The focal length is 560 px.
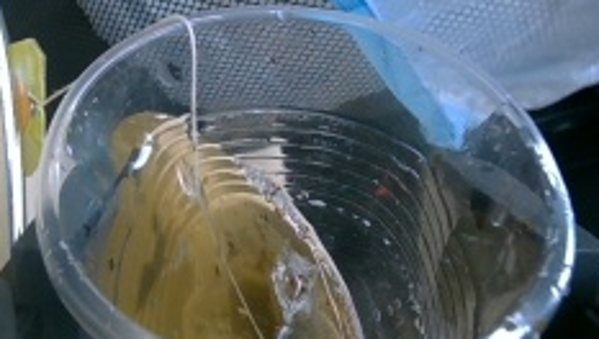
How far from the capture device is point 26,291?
7.0 cm

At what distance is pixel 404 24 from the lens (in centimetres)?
21.1

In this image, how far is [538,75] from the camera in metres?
0.242

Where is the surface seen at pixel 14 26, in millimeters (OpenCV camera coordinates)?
(-143, -72, 263)

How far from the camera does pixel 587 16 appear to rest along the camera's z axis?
215mm

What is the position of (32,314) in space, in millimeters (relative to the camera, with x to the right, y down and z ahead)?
(-35, 19, 69)

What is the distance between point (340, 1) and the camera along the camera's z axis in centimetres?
19.0

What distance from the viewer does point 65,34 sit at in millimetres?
258

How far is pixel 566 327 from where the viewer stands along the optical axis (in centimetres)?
8.1

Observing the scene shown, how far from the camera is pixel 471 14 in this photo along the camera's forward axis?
21.2 cm

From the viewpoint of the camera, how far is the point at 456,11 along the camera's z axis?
0.211 meters
